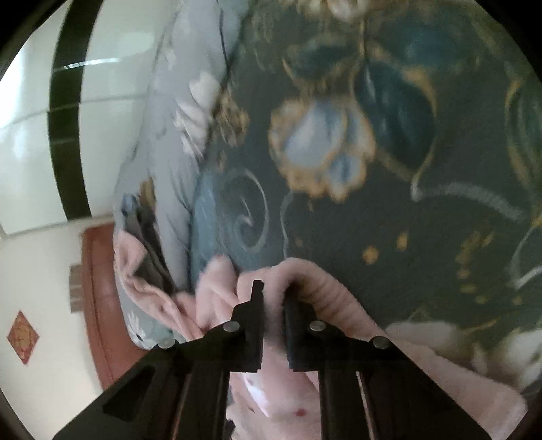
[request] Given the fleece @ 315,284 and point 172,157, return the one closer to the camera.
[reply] The fleece @ 315,284.
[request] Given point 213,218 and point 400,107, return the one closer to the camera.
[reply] Point 400,107.
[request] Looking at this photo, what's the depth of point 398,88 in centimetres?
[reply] 6.4 centimeters.
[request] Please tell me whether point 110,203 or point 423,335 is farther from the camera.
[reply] Point 110,203.
